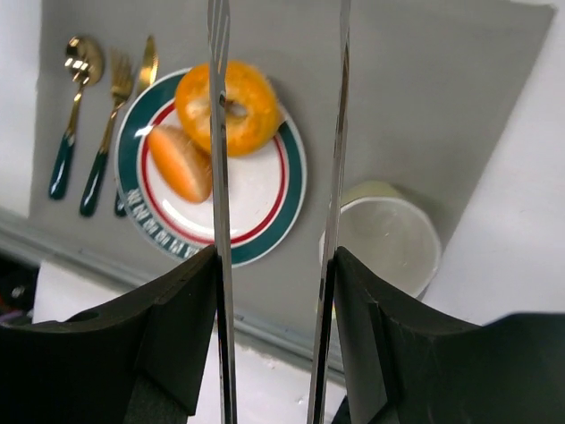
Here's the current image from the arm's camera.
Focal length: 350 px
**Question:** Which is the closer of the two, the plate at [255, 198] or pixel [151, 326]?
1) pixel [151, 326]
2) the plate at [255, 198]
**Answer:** 1)

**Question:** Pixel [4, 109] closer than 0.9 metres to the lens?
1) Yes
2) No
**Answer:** 1)

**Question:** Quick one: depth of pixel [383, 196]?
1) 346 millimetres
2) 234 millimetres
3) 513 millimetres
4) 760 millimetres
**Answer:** 2)

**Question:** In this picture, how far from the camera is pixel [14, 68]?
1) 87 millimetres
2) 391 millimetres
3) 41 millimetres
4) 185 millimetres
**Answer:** 2)

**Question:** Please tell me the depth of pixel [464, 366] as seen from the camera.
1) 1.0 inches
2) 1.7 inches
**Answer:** 2)

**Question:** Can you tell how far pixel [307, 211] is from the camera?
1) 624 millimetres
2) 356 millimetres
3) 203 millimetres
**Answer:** 2)

